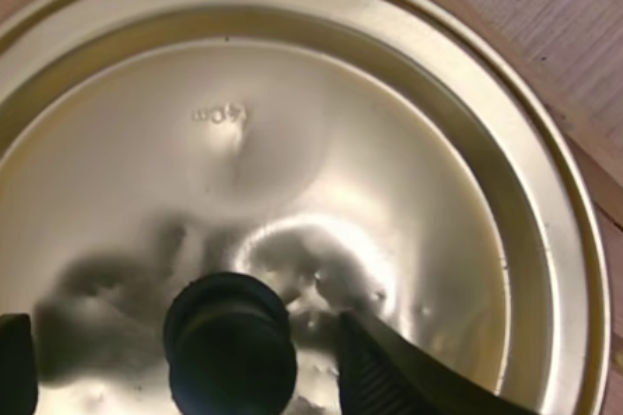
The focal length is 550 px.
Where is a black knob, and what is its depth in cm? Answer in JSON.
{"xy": [230, 351], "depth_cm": 10.7}
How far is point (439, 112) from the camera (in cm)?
12.5
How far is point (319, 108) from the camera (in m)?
0.126
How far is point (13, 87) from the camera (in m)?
0.121
